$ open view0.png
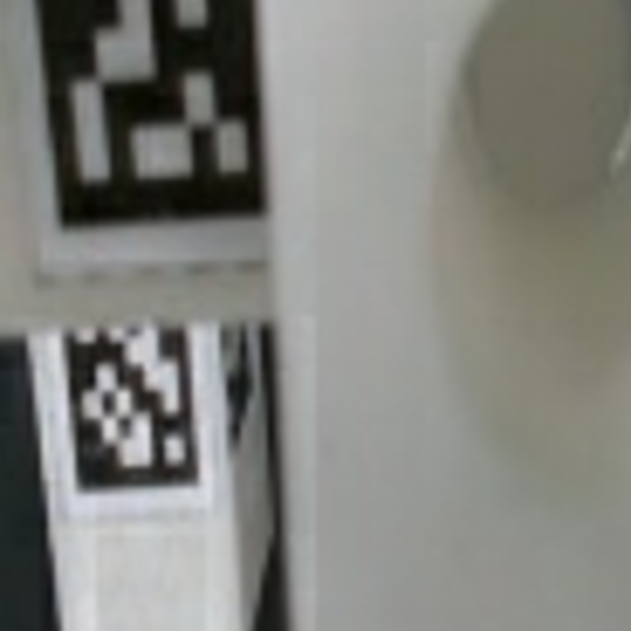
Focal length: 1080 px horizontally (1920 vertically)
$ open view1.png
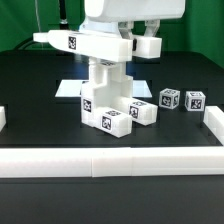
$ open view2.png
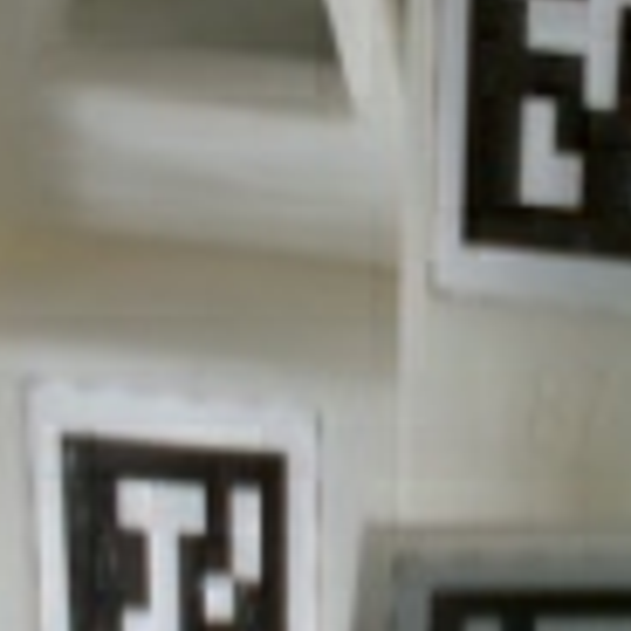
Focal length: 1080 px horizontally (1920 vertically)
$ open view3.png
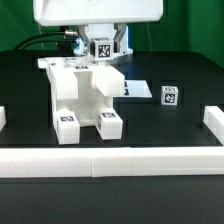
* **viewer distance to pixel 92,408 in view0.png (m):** 0.183
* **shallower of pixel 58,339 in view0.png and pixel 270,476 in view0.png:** pixel 58,339 in view0.png
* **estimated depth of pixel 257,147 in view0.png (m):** 0.097
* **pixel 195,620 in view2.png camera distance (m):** 0.105
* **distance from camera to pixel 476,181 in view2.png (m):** 0.093
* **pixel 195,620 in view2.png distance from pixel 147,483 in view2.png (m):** 0.009
